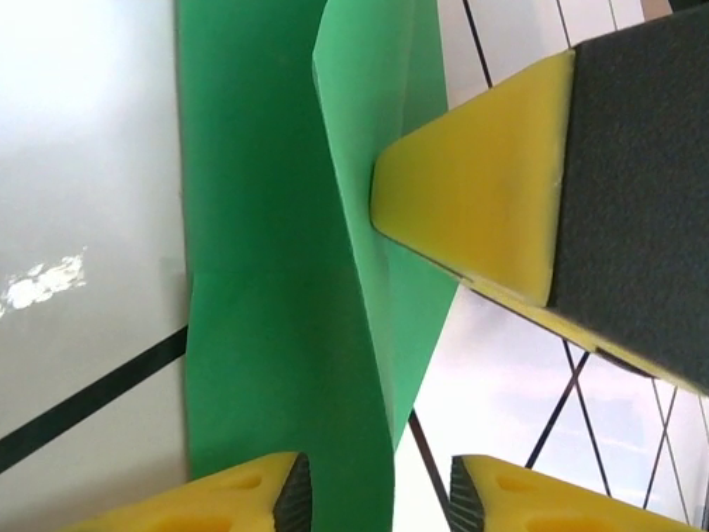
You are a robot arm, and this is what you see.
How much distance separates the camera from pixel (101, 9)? Depth: 91 millimeters.
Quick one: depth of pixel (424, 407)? 143 millimeters, roughly.
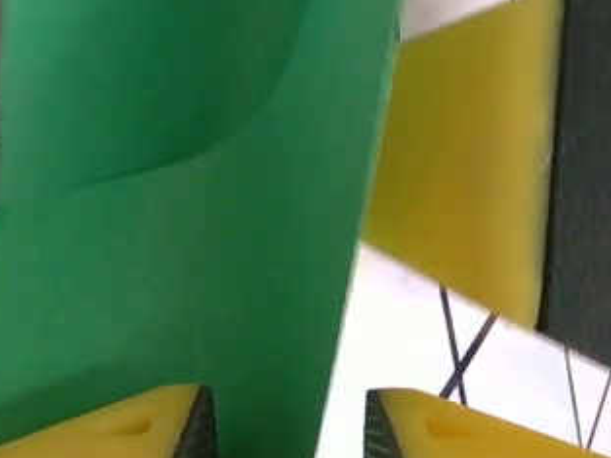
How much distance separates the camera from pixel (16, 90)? Depth: 89 millimeters.
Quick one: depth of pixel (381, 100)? 88 millimeters, roughly.
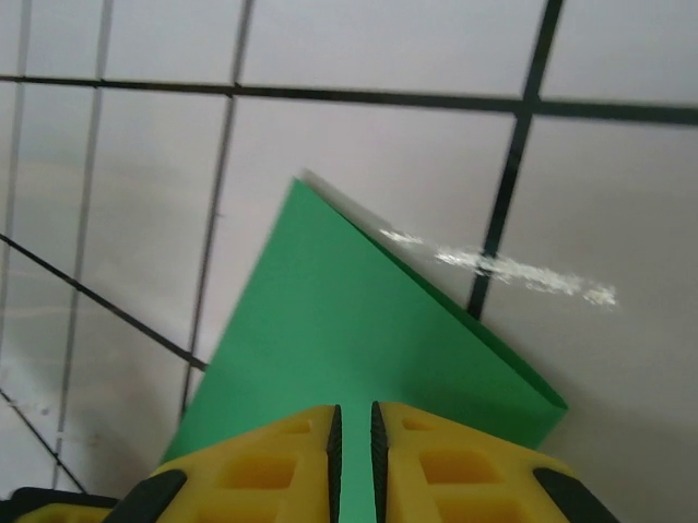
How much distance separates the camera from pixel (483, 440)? Depth: 71 millimeters.
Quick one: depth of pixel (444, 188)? 106 millimeters, roughly.
